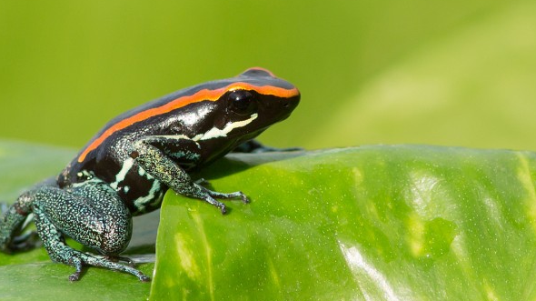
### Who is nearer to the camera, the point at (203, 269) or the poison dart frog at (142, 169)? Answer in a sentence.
Between the point at (203, 269) and the poison dart frog at (142, 169), the one that comes first in depth is the point at (203, 269).

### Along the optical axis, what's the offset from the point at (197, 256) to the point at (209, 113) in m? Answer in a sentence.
The offset in depth of the point at (209, 113) relative to the point at (197, 256) is 0.030 m.

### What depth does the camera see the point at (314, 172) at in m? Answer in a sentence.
As far as I can tell, the point at (314, 172) is 0.090 m from the camera.

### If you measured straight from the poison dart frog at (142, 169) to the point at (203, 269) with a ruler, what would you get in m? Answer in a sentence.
As the crow flies, the poison dart frog at (142, 169) to the point at (203, 269) is 0.031 m.

